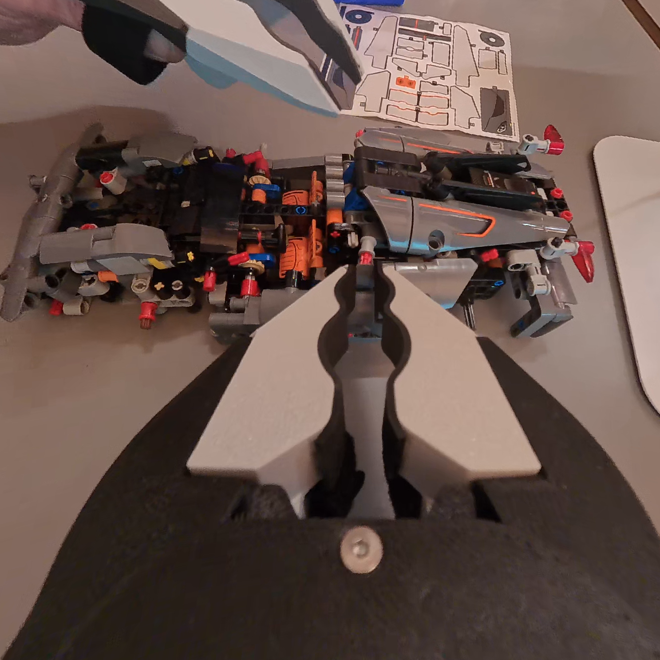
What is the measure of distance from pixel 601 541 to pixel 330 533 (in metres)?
0.041

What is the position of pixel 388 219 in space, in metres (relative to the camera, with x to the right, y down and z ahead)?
(0.026, -0.048, 0.147)

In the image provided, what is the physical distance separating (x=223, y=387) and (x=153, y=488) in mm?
23

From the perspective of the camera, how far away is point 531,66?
0.283 metres

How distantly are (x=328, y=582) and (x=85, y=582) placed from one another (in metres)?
0.034

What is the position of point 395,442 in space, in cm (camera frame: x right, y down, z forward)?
(1.4, 2.3, 7.5)

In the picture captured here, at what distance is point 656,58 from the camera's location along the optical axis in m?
0.291

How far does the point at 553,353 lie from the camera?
0.189 m

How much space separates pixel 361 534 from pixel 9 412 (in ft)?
0.643

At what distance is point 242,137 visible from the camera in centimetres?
24.7

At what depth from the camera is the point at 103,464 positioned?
0.174m

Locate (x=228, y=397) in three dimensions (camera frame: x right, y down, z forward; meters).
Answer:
(-0.021, 0.014, 0.081)

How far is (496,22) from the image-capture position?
30.6 cm

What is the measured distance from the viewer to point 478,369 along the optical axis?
0.082m

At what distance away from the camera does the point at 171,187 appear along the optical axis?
183 millimetres

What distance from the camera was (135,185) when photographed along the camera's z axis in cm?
18.8

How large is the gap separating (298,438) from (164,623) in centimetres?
3.1

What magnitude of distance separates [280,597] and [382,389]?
0.139 metres
